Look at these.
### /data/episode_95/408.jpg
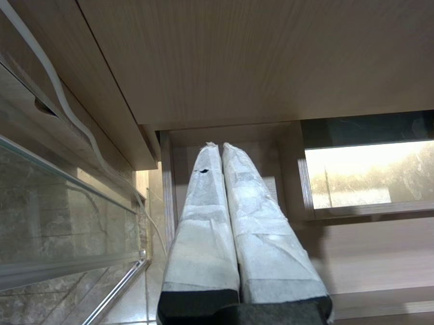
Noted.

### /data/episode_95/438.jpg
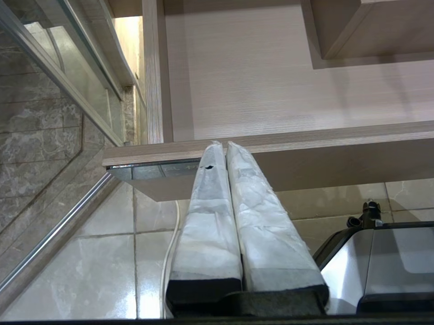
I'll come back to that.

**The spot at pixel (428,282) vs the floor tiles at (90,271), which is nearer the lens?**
Closer: the spot at pixel (428,282)

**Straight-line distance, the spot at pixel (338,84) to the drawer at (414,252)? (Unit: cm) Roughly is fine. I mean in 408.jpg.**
roughly 47cm

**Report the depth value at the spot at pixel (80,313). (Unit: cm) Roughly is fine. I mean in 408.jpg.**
Depth: 74cm.

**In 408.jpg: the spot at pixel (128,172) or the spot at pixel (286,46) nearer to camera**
The spot at pixel (286,46) is closer to the camera.

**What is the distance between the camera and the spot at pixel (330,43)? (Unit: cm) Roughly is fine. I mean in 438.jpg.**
42cm or so.

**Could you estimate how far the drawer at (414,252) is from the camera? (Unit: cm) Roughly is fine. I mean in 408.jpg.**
Around 68cm.

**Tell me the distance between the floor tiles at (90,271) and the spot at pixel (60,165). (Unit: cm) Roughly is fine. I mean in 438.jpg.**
Around 22cm.

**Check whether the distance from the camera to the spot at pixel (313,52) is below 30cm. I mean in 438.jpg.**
Nope.

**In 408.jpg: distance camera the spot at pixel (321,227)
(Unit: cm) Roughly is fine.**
About 67cm from the camera.

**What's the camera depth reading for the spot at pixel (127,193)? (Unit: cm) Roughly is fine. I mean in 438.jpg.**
It's 60cm away.

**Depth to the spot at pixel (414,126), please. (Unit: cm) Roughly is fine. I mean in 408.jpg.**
Maybe 75cm.

